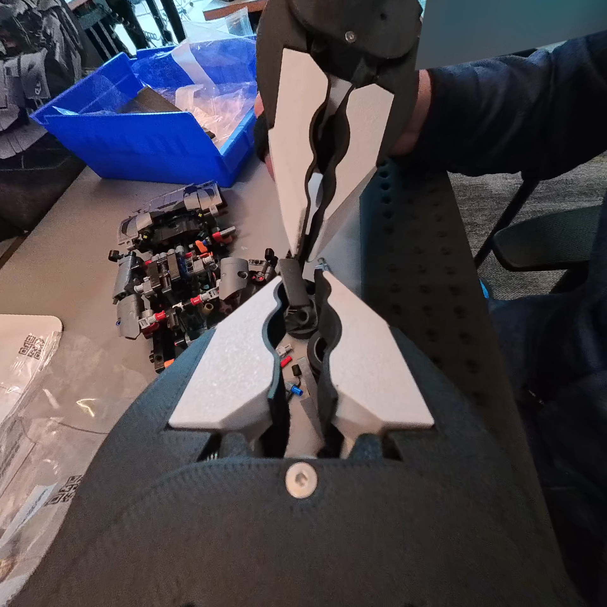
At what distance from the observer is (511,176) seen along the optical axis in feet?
4.17

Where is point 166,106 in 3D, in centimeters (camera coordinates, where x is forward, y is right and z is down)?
(42.8, -23.1, -33.2)

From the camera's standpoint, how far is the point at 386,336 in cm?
9.0

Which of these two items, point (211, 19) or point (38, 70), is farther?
point (211, 19)

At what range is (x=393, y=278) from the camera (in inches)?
8.89

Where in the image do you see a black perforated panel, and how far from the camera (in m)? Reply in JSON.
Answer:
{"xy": [420, 262], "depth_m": 0.230}

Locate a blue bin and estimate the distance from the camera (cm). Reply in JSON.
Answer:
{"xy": [137, 141], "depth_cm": 33.4}

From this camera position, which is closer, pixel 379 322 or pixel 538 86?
pixel 379 322

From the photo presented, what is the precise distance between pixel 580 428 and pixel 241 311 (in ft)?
0.85

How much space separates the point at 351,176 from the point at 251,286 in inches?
5.73

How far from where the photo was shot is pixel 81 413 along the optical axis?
0.759 feet

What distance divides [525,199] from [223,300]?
2.448ft

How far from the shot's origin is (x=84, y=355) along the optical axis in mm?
263

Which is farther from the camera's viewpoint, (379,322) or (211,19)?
(211,19)

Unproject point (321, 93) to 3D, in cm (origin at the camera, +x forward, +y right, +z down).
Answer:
(13.1, 0.9, -10.8)

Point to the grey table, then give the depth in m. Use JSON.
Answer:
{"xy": [65, 262], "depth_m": 0.344}

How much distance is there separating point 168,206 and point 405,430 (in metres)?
0.33

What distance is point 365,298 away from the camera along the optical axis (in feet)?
0.74

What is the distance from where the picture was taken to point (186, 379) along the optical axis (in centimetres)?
7.4

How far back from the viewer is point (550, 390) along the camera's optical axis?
25.2 centimetres
